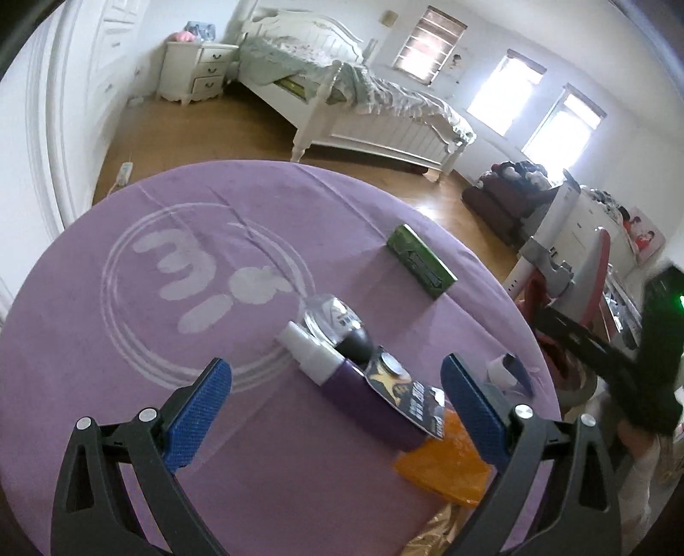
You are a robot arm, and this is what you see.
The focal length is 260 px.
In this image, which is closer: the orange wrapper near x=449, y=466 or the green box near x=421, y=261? The closer one is the orange wrapper.
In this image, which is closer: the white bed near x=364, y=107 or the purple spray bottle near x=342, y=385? The closer one is the purple spray bottle.
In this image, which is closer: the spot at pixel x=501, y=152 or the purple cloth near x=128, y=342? The closer one is the purple cloth near x=128, y=342.
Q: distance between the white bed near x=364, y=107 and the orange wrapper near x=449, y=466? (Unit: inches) roughly 66.4 inches
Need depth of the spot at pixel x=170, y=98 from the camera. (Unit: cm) 154.5 centimeters from the camera.
